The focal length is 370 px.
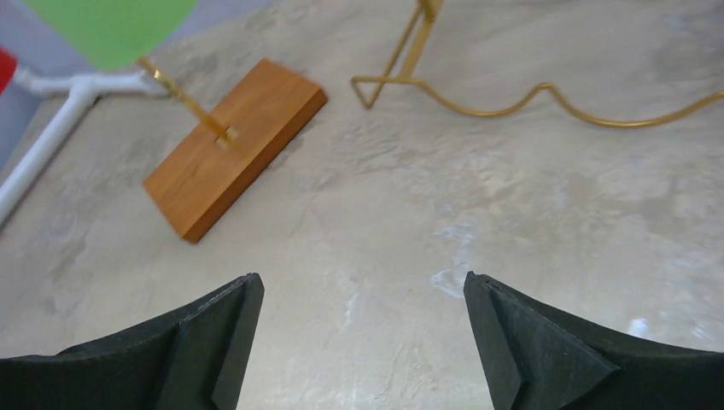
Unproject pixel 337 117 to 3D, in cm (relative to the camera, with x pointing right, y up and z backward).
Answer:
(-3.3, 9.7, -38.9)

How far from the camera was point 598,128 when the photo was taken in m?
0.280

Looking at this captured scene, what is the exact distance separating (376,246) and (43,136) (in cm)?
59.0

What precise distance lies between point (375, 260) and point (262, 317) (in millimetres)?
108

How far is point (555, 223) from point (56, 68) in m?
0.868

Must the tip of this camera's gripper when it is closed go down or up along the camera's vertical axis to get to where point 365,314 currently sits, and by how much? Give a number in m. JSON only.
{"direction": "down", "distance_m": 0.053}

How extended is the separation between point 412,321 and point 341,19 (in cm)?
38.7

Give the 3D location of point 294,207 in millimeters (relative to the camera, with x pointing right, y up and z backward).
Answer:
(-72, 3, -355)

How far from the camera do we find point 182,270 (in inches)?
14.63

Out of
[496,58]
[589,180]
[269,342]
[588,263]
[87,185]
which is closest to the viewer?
[588,263]

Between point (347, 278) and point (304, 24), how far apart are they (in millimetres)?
367

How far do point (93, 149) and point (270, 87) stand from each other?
1.083 ft

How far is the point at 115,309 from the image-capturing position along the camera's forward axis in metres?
0.381

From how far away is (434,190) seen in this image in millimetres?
309

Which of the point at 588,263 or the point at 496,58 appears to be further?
the point at 496,58

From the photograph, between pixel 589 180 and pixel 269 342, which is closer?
pixel 589 180

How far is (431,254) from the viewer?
0.284 meters

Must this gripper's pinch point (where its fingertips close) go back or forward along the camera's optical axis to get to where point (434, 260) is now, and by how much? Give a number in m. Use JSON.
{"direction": "forward", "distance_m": 0.132}

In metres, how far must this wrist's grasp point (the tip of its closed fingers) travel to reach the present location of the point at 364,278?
0.149

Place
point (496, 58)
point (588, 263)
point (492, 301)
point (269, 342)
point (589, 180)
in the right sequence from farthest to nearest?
point (496, 58) → point (269, 342) → point (589, 180) → point (588, 263) → point (492, 301)

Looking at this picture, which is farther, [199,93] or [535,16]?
[199,93]

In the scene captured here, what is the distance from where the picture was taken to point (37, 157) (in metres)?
0.558

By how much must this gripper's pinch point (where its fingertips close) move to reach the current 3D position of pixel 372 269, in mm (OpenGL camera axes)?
(5, -21, -148)

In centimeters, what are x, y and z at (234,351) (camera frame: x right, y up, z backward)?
(-4.3, -4.5, -11.8)

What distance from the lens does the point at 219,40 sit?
1.834ft

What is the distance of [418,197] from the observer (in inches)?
12.21

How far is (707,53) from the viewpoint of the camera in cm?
27.6
